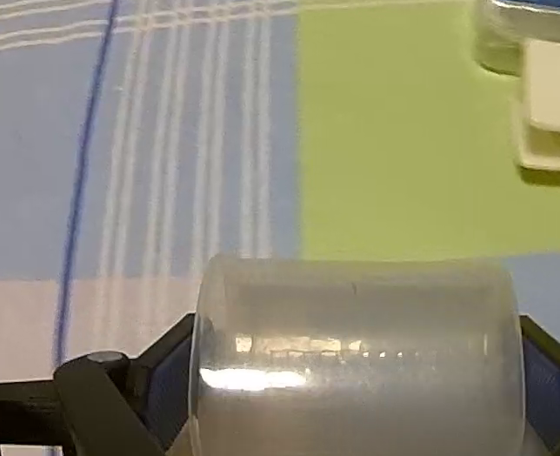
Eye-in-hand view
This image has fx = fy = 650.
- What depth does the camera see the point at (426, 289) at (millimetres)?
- 134 millimetres
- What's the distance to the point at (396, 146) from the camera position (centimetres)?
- 19.1 centimetres
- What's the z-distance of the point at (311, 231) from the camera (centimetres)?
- 18.4 centimetres
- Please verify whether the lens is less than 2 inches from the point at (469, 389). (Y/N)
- N
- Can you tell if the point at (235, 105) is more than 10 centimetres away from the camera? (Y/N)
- Y
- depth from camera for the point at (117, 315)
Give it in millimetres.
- 182 millimetres
